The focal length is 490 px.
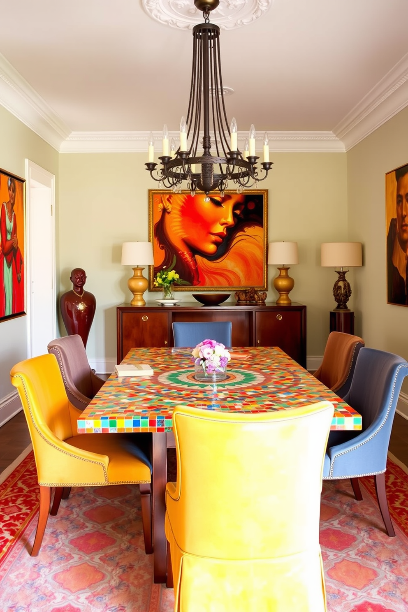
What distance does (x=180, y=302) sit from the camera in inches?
231

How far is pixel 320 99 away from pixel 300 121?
672 mm

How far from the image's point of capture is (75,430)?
8.46ft

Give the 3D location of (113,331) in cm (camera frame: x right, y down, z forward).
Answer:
(-109, 31, 592)

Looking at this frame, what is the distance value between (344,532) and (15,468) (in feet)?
6.77

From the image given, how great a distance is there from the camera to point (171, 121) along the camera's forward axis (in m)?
5.15

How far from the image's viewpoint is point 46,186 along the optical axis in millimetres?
5312

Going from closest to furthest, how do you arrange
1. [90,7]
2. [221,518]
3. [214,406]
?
[221,518], [214,406], [90,7]

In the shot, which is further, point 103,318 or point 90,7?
point 103,318

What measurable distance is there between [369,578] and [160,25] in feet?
10.8

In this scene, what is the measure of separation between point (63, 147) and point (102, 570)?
15.8 ft

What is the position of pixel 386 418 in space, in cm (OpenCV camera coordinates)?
(81, 50, 219)

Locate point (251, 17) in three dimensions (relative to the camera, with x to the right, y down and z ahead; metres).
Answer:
(0.30, -1.79, 3.06)

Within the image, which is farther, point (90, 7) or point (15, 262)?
point (15, 262)

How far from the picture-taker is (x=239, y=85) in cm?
421

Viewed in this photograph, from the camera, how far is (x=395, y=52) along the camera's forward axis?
3.56 meters

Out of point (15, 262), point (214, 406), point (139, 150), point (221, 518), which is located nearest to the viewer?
point (221, 518)

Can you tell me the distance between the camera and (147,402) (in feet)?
6.77

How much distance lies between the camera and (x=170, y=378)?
8.34 ft

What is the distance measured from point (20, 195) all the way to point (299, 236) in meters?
3.14

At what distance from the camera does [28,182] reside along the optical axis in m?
4.69

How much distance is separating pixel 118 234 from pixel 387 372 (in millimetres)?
4189

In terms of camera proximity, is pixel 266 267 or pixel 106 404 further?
pixel 266 267
